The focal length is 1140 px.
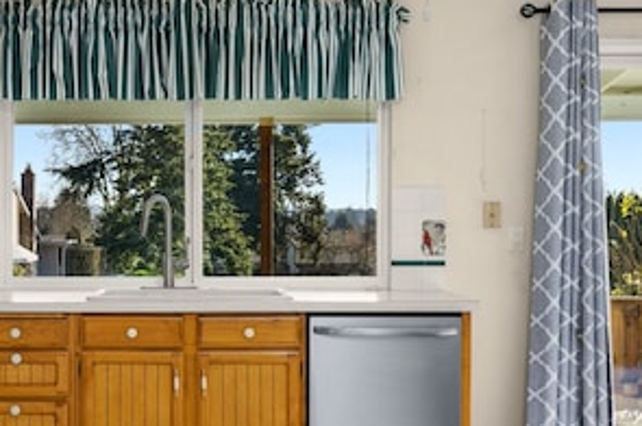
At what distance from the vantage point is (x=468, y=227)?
5326 millimetres

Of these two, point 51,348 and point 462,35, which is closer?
point 51,348

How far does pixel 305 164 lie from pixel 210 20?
0.80 m

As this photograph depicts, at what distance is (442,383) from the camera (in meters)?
4.63

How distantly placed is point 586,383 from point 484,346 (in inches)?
18.4

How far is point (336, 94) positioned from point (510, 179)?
90 cm

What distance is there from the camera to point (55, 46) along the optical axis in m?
5.00

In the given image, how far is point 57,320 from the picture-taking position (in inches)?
178

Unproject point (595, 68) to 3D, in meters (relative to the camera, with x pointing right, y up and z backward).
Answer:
(1.22, 0.65, -5.25)

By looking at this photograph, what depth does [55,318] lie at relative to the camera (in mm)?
4510

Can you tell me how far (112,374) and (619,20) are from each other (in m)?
2.81

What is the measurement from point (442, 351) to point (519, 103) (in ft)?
4.40

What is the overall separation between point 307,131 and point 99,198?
3.34ft

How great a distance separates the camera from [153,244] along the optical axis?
17.2 feet

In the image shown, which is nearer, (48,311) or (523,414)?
(48,311)

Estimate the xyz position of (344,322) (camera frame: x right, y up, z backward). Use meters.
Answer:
(0.09, -0.44, -4.60)

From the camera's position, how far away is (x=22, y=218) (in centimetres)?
516

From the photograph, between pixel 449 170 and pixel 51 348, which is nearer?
pixel 51 348

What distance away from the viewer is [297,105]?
529 cm

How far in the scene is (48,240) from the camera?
17.0 feet

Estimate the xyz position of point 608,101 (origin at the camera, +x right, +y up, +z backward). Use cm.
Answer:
(132, 52, -546)
